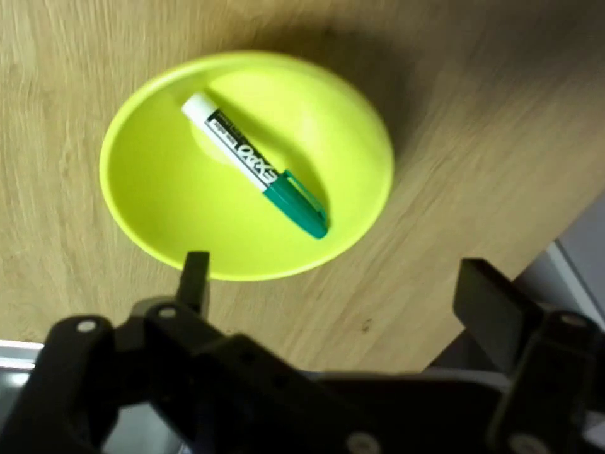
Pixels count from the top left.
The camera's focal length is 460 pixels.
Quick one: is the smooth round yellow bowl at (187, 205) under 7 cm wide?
No

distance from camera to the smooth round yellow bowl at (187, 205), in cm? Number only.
32.7

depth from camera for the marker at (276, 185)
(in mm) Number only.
312

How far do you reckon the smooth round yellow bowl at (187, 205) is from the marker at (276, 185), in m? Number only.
0.065

